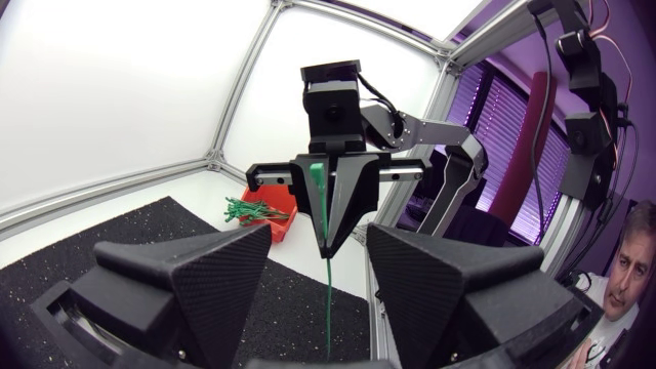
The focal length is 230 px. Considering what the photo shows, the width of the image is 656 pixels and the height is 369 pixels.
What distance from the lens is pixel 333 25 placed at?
77.8 cm

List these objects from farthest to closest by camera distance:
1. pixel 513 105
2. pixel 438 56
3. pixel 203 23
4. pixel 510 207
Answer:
1. pixel 513 105
2. pixel 510 207
3. pixel 438 56
4. pixel 203 23

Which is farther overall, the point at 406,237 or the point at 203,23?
the point at 203,23

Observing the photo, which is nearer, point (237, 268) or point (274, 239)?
point (237, 268)

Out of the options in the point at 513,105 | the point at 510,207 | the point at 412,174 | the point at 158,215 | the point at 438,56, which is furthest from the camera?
the point at 513,105

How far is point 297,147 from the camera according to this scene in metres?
0.87

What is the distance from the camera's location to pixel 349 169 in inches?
6.48

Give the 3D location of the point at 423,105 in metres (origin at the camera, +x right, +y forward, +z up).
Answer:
(0.392, 0.780, 0.231)

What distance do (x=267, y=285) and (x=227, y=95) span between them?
0.72 metres

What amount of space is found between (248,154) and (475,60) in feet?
2.99

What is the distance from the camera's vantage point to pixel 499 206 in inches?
69.22

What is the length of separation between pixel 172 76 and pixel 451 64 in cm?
91.1

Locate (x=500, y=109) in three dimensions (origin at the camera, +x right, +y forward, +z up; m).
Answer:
(2.284, 2.186, 0.727)

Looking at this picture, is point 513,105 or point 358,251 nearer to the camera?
point 358,251

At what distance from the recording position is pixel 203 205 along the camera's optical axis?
2.023ft

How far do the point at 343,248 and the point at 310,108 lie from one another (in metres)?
0.63

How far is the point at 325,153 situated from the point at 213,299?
16.4 centimetres

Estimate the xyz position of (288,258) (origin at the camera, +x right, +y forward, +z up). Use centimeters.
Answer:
(-7.7, 56.3, -23.6)

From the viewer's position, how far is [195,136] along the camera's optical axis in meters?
0.76

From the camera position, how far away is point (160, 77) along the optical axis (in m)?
0.48

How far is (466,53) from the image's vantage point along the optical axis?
0.57 m

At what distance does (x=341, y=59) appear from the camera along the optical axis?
31.37 inches

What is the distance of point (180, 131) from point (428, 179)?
74.3cm
